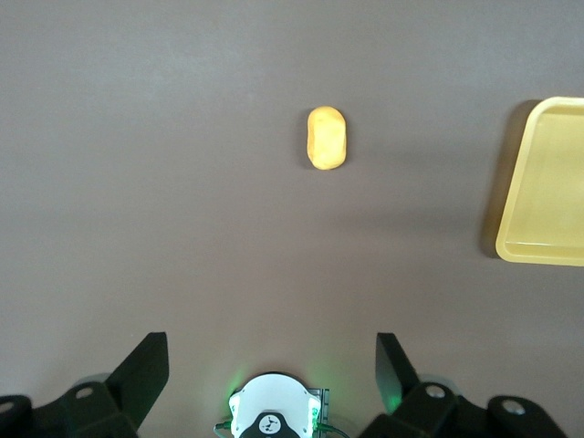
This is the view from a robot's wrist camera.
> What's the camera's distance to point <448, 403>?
About 0.099 meters.
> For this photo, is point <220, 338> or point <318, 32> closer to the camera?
Point <318, 32>.
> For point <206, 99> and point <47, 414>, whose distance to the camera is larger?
Point <206, 99>.
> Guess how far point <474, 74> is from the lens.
About 0.519 meters.
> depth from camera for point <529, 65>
About 0.512 meters.
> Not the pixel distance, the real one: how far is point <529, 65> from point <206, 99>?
About 0.483 meters.
